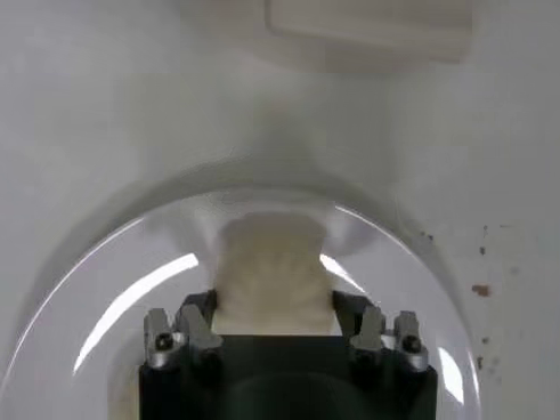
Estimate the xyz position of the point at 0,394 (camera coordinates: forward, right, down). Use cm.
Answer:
(21.6, -16.9, 11.1)

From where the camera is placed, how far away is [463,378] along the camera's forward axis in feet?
0.889

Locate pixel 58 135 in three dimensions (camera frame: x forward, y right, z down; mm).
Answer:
(242, -147, -50)

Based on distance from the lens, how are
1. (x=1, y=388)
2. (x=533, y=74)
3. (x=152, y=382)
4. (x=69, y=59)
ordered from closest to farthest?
(x=152, y=382), (x=1, y=388), (x=69, y=59), (x=533, y=74)

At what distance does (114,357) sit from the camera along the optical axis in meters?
0.241

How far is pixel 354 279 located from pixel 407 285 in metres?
0.037

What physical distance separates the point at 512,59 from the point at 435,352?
0.226 meters

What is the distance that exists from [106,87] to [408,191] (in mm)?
225

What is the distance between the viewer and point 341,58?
0.274m

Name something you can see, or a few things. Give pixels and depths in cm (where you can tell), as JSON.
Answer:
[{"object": "plate", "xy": [92, 314], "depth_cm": 23.3}, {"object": "white block", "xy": [367, 23]}]

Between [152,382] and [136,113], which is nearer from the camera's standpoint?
[152,382]

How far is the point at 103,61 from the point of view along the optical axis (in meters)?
0.248

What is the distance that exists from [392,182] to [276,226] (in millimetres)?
94

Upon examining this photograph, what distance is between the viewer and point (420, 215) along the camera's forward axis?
0.935 feet

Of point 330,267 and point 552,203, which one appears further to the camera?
point 552,203

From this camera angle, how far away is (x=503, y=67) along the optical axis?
29.7cm

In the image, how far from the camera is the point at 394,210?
0.923ft

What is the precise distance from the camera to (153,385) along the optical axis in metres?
0.131
